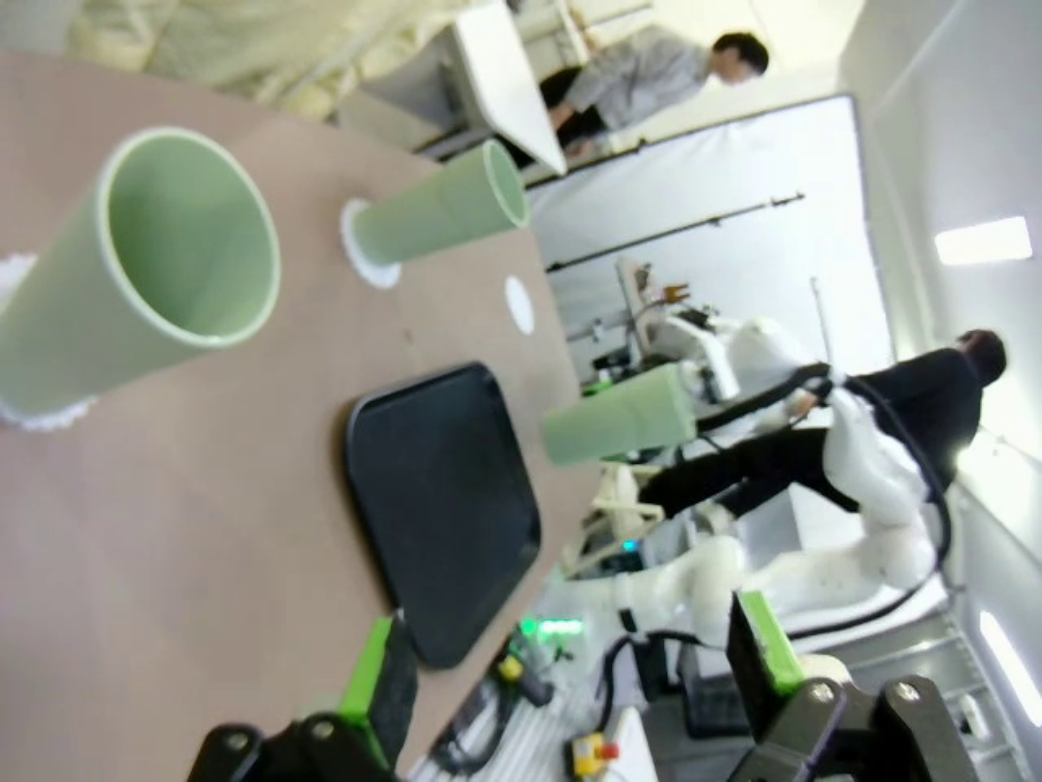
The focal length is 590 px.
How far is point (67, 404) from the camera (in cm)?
22.4
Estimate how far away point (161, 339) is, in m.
0.171
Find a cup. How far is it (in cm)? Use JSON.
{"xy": [157, 276], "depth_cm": 23.5}
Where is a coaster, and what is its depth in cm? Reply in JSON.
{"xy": [381, 276], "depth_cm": 59.4}
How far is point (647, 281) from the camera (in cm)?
236.5
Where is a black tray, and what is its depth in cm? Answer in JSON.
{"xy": [432, 455], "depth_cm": 60.7}
